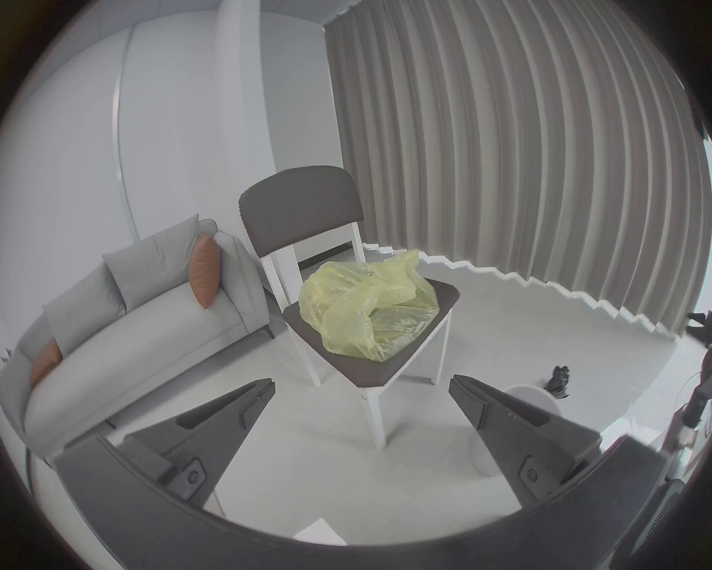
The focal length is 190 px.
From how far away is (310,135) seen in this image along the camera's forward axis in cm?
163.7

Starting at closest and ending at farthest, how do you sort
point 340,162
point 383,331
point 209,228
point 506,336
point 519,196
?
point 383,331 → point 506,336 → point 519,196 → point 209,228 → point 340,162

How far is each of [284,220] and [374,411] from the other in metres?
0.556

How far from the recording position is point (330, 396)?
28.64 inches

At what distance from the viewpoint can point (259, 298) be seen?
981 mm

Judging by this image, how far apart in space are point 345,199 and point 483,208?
47.03 inches

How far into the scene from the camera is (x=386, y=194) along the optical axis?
1.855m

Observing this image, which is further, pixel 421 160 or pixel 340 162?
pixel 340 162

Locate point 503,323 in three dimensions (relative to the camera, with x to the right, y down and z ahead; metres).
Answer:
(0.824, 0.214, 0.914)

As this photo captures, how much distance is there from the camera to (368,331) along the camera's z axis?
13.17 inches

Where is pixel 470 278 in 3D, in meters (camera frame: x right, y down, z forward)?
(0.898, -0.048, 1.396)

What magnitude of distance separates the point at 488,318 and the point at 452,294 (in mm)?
717

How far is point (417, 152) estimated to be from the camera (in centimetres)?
145.3

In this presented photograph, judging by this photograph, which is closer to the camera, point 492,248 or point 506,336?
point 506,336

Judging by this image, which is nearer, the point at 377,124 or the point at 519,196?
the point at 519,196

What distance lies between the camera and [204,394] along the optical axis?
74.4 centimetres

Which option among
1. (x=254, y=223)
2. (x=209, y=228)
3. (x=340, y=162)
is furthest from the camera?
(x=340, y=162)

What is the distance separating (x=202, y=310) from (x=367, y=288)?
2.873 feet

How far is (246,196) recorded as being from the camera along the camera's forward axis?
44.2cm

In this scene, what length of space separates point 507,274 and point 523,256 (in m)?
0.199

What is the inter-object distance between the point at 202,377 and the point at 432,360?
4.077ft

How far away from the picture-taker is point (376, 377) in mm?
323

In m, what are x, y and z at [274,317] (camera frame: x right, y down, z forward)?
(-0.592, 0.233, 1.305)
